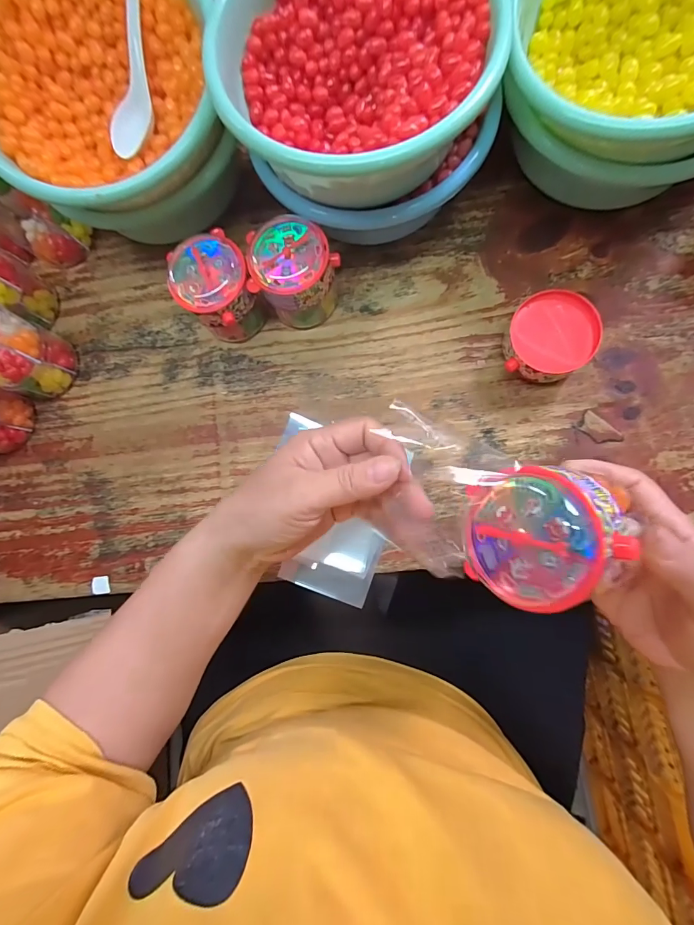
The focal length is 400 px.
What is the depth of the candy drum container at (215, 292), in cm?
34.7
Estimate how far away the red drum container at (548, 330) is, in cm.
32.7
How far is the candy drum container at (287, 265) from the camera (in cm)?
34.3
